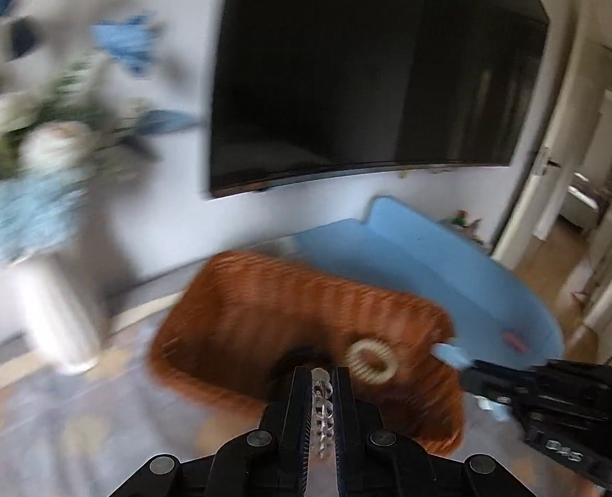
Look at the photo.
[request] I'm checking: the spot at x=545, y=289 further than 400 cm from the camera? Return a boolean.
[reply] false
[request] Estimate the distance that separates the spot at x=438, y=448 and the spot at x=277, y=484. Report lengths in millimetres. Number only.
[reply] 213
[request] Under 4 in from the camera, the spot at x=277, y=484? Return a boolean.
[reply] true
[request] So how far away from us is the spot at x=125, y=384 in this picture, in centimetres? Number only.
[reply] 27
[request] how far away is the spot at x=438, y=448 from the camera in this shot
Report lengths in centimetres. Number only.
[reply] 20
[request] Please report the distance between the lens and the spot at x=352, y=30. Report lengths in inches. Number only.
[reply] 11
